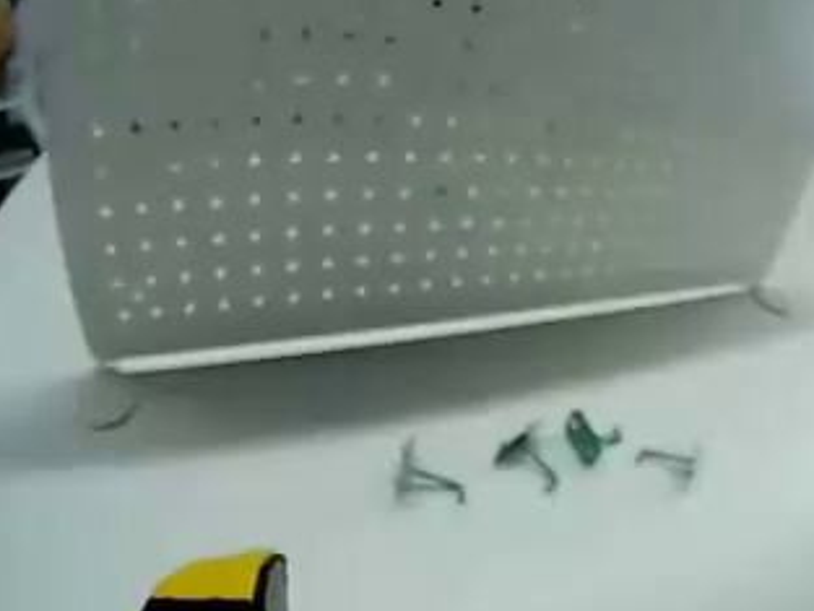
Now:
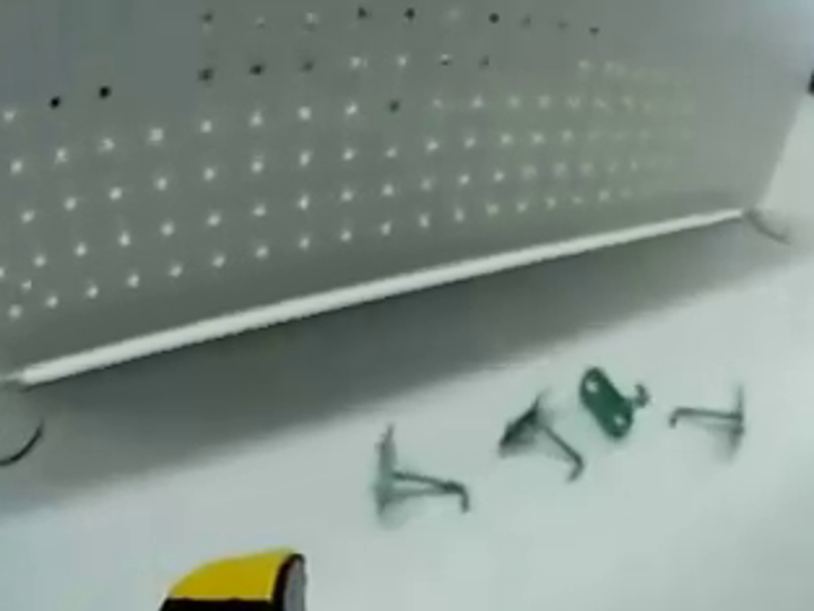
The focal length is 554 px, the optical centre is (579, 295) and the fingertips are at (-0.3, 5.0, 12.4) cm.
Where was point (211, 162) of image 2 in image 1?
[292, 214]
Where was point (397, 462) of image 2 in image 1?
[416, 461]
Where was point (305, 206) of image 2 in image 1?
[364, 259]
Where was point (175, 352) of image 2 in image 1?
[250, 362]
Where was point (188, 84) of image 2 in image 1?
[269, 136]
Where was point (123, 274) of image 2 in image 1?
[216, 296]
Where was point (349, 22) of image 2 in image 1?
[407, 97]
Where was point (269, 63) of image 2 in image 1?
[338, 119]
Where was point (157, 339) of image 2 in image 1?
[236, 350]
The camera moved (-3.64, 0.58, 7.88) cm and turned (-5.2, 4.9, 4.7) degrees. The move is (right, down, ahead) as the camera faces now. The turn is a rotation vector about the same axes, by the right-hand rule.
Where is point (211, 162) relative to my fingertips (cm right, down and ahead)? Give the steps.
Match in image 1: (292, 214)
Lens distortion: too large to triangulate
Depth by eye ≈ 22.2 cm
Right of the camera ≈ -18.0 cm
Down from the camera ≈ -6.5 cm
Offset = (right, down, depth) - fingertips = (-18.0, -6.5, 22.2) - (-0.3, 5.0, 12.4) = (-17.7, -11.5, 9.8) cm
Between the fingers? no
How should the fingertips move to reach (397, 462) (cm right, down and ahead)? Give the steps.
Match in image 1: (416, 461)
Lens distortion: too large to triangulate
Depth by eye ≈ 24.7 cm
Right of the camera ≈ -8.7 cm
Down from the camera ≈ 8.0 cm
Offset = (right, down, depth) - fingertips = (-8.7, 8.0, 24.7) - (-0.3, 5.0, 12.4) = (-8.4, 3.0, 12.3) cm
Between the fingers? no
